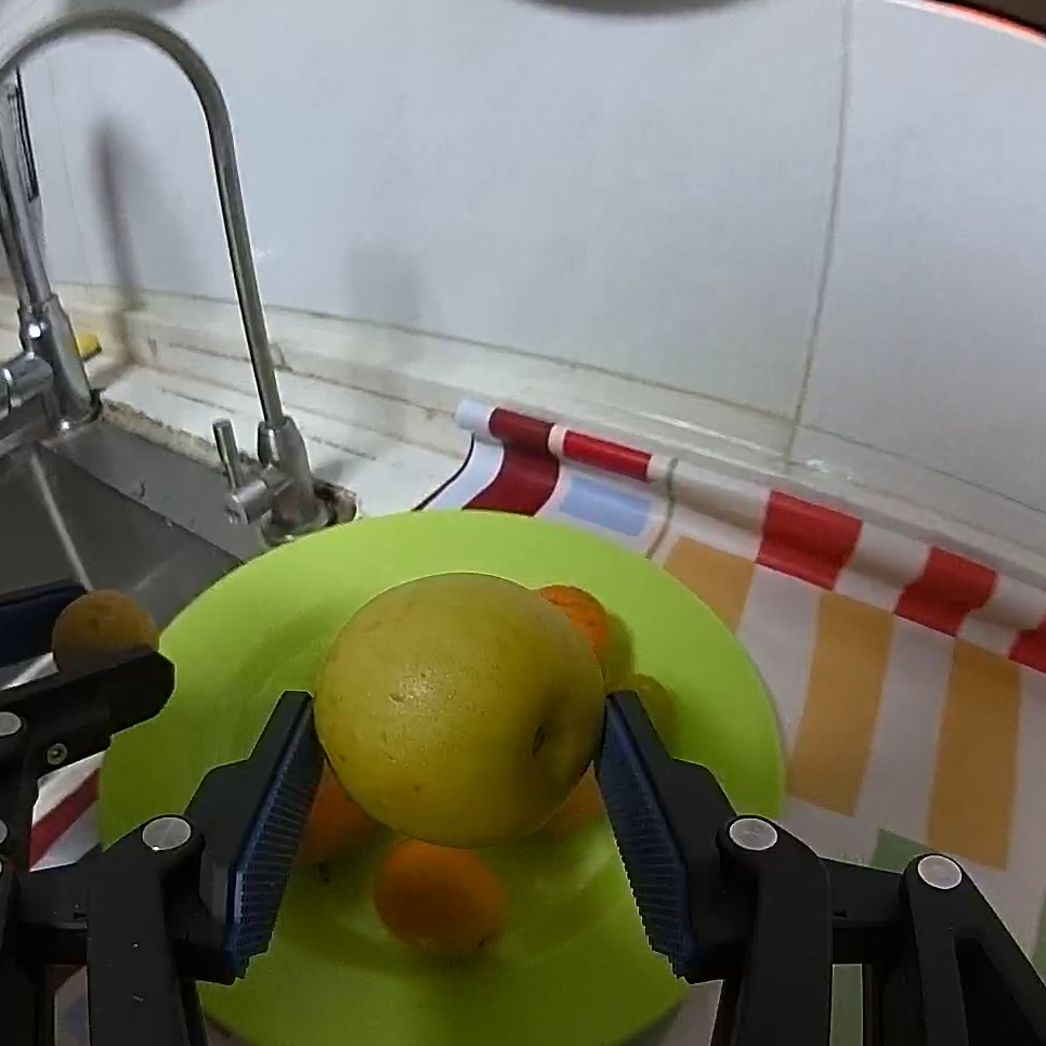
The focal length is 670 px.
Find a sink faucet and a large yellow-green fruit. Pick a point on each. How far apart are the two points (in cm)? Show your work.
Sink faucet: pixel (5, 388), depth ~ 40.3 cm
Large yellow-green fruit: pixel (457, 696), depth ~ 9.8 cm
Gap across the image ~ 35.6 cm
Depth gap = 40.3 - 9.8 = 30.5 cm
Straight-line distance = sqrt(gap across the image**2 + depth gap**2) = sqrt(35.6**2 + 30.5**2) = 46.9 cm
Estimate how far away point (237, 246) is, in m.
0.252
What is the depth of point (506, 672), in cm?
10.0
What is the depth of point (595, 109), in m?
0.232
